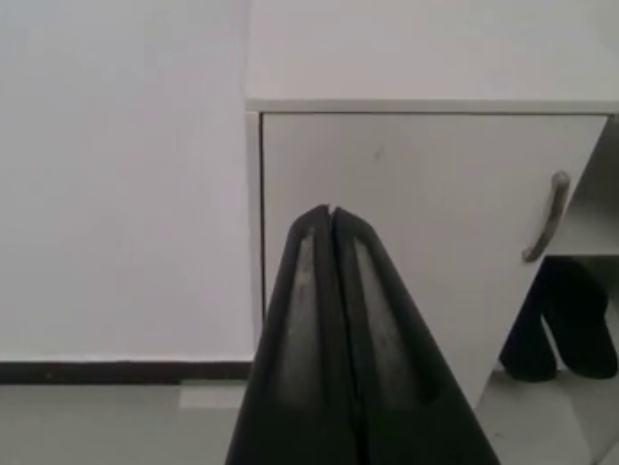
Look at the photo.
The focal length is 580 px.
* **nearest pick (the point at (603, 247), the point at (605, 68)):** the point at (605, 68)
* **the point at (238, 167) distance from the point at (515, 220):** 0.374 metres
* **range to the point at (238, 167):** 0.722 metres
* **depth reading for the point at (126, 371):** 0.995 metres
